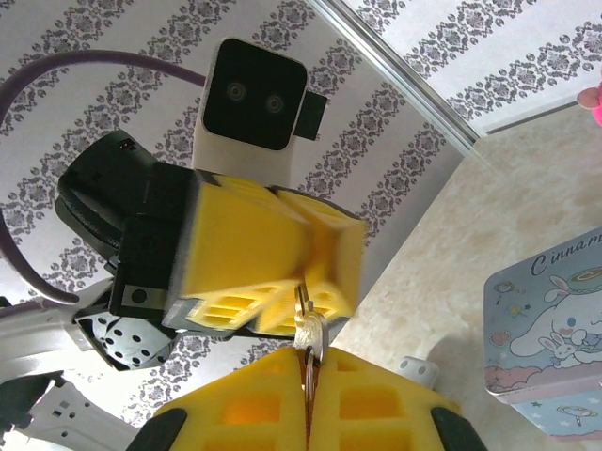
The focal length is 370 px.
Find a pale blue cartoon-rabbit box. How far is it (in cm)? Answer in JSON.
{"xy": [542, 318], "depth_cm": 28.6}
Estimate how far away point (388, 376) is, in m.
0.075
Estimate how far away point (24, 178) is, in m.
0.672
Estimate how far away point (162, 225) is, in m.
0.153
